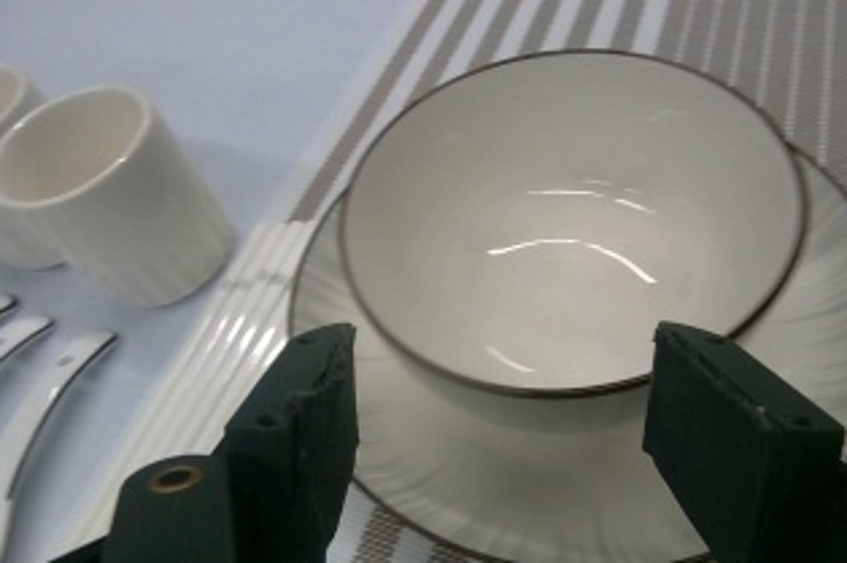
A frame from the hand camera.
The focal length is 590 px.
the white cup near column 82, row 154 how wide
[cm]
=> 5.7 centimetres
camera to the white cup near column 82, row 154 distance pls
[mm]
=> 235 millimetres
